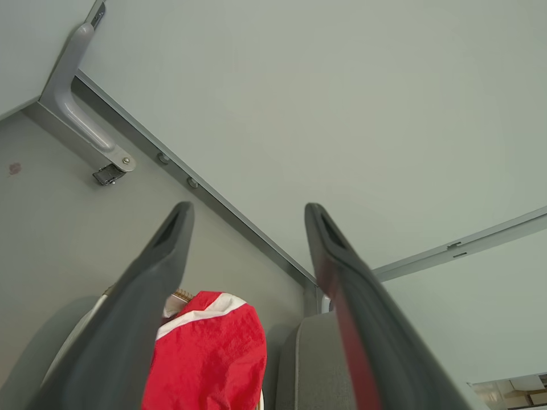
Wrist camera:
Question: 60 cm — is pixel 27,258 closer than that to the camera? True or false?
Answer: true

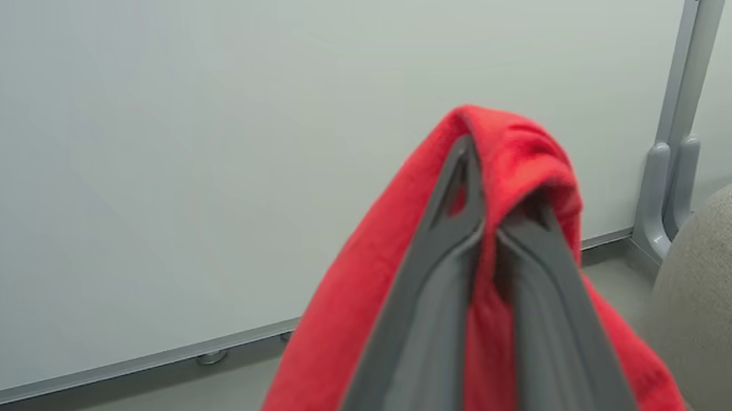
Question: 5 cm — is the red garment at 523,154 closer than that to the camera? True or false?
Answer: false

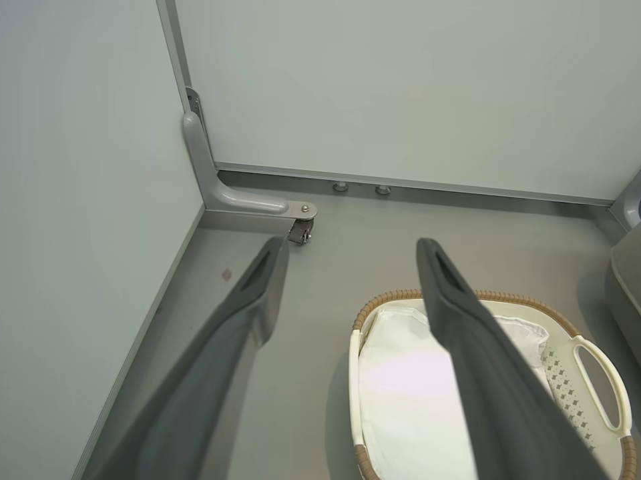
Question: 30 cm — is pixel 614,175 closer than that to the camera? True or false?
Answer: false

